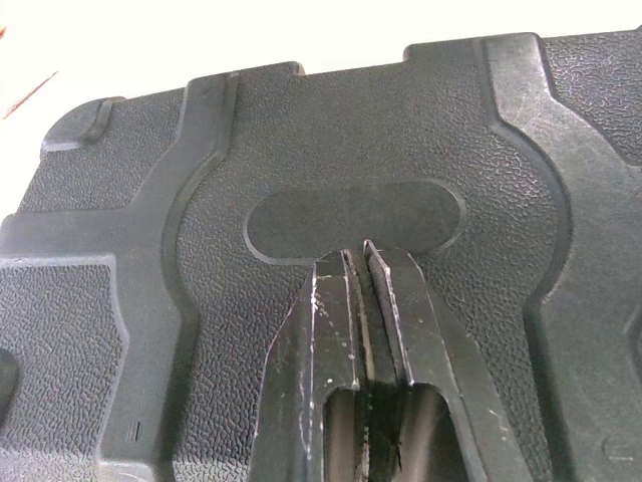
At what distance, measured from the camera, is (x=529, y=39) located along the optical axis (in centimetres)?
13.8

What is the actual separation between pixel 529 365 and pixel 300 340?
2.43 inches

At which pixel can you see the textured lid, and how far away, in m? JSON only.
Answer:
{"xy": [201, 300], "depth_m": 0.119}

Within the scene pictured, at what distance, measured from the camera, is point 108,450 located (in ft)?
0.325

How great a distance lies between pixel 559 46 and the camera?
137 millimetres

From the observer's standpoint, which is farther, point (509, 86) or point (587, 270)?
point (509, 86)

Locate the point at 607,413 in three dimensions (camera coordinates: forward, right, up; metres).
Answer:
(0.081, 0.059, -0.035)

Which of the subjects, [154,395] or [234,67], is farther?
[234,67]

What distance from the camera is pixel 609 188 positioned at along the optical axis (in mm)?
109

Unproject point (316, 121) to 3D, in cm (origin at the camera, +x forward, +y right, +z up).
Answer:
(14.4, -0.2, 4.4)

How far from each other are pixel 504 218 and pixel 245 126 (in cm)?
9.6

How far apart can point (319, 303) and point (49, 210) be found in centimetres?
14.2

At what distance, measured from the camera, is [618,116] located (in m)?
0.120

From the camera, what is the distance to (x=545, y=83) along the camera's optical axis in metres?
0.129

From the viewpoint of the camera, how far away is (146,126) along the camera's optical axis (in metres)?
0.163

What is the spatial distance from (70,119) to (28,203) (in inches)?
1.59

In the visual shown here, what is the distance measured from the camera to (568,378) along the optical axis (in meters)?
0.087

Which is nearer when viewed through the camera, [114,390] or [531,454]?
[531,454]
